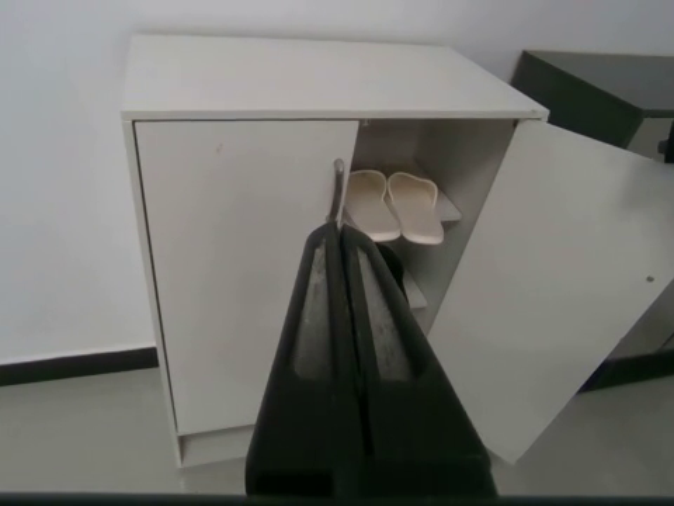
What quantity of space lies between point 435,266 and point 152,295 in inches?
22.48

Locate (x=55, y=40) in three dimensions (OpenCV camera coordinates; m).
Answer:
(-0.451, -0.341, 0.698)

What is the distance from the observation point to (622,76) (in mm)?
888

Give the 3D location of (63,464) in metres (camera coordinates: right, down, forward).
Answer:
(-0.628, 0.486, 0.992)

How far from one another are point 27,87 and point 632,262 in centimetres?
98.2

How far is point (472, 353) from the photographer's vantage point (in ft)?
3.078

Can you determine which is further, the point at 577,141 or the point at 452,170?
the point at 452,170

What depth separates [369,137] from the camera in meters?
0.986

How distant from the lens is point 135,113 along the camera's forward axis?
0.491 m

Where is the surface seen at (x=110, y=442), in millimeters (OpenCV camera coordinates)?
(-545, 453, 1046)

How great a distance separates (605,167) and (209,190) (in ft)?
1.762

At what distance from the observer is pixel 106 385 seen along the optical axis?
1.136 meters

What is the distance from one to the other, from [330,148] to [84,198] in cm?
55.5

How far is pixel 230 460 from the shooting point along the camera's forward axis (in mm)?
1076

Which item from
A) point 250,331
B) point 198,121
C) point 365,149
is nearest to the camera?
point 198,121

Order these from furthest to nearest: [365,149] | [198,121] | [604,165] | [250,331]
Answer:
[365,149] > [250,331] > [604,165] > [198,121]

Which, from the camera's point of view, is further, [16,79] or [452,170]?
[452,170]

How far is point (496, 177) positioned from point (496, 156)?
0.116ft

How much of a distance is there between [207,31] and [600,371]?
4.309 feet

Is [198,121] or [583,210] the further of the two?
[583,210]

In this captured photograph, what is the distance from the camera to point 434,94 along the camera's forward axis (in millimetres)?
659

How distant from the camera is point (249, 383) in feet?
2.898

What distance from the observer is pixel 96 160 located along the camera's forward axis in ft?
2.718
